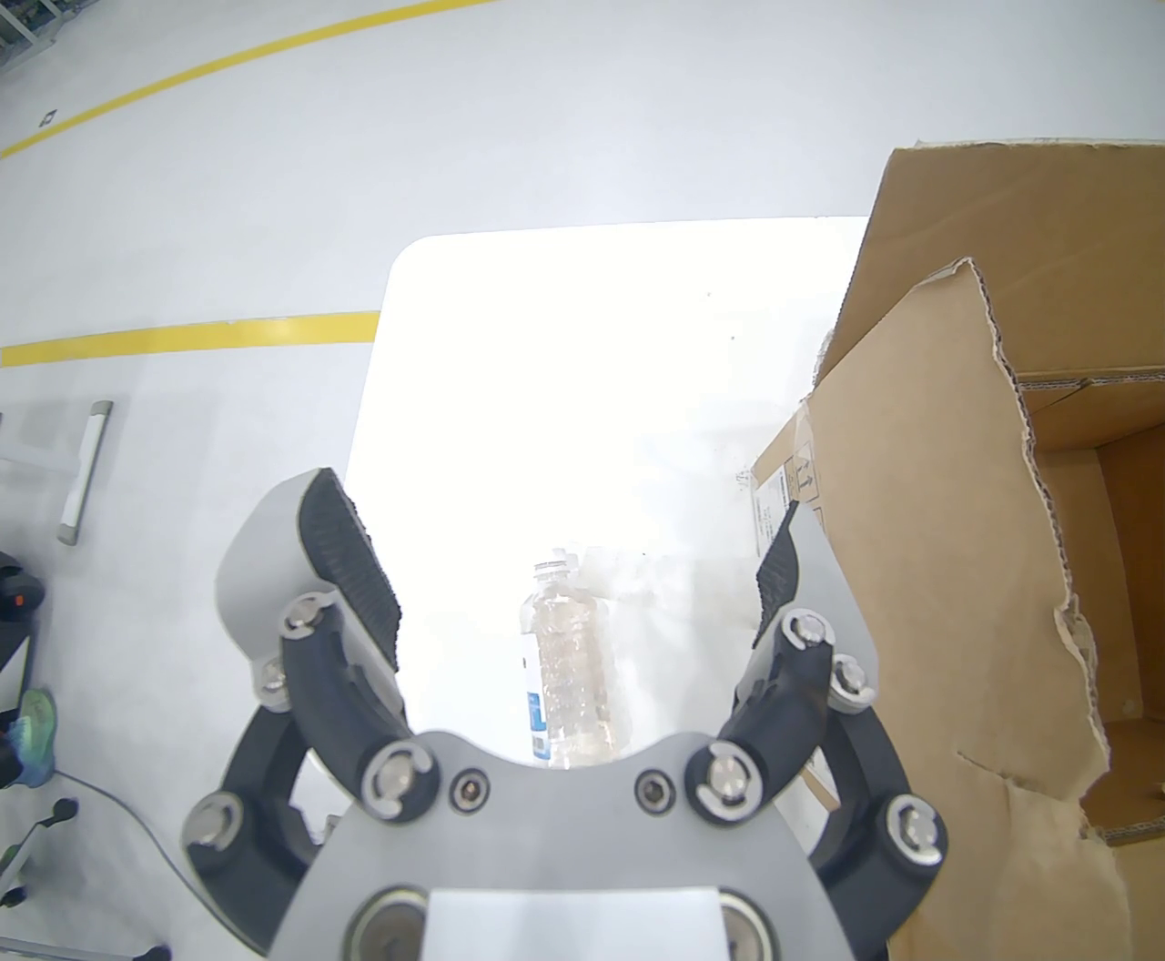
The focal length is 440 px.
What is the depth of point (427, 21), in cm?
153.3
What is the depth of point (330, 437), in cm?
118.6
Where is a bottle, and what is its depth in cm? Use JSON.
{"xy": [572, 729], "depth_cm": 36.7}
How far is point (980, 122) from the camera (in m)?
1.08
